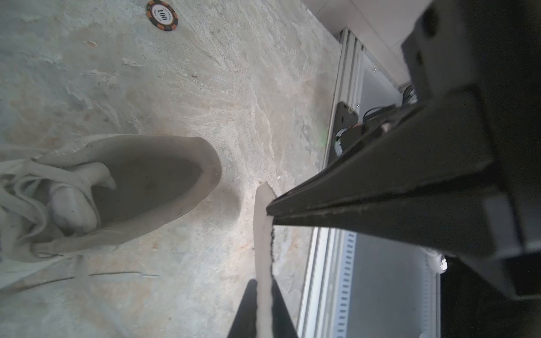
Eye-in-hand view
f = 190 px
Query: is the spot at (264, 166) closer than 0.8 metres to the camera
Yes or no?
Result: yes
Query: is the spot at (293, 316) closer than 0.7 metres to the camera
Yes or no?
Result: yes
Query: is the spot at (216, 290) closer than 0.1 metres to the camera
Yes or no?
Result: no
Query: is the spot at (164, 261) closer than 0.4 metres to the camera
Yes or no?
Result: yes
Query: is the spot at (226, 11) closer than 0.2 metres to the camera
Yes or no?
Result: no
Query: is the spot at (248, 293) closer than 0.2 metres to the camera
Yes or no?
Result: yes
